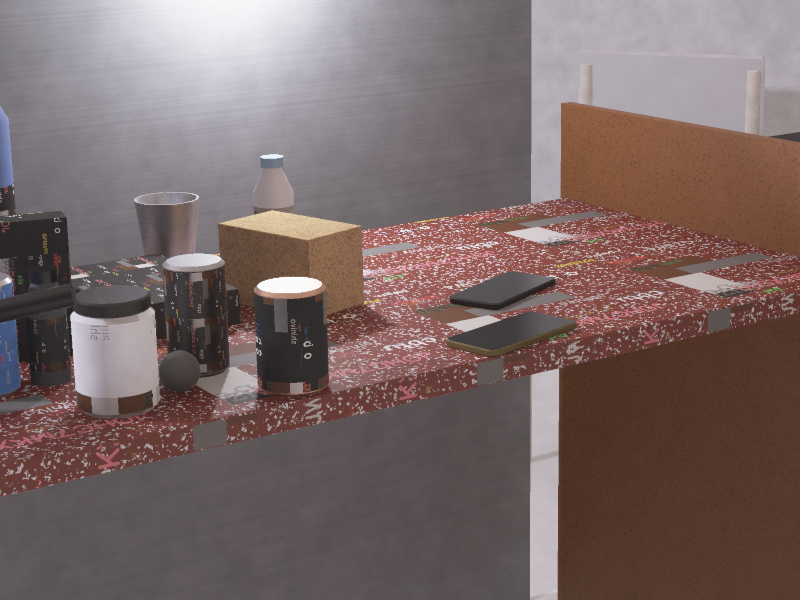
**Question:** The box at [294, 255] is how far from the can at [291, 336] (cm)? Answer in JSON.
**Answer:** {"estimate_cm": 30}

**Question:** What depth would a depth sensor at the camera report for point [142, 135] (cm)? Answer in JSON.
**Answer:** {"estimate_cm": 232}

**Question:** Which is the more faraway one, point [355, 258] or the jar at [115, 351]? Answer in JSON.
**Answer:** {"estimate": "point [355, 258]"}

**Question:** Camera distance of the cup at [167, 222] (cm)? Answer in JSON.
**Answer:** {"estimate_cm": 213}

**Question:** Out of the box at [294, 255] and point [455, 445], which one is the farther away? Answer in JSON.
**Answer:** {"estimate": "point [455, 445]"}

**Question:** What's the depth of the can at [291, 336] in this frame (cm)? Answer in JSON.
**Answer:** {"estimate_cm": 166}

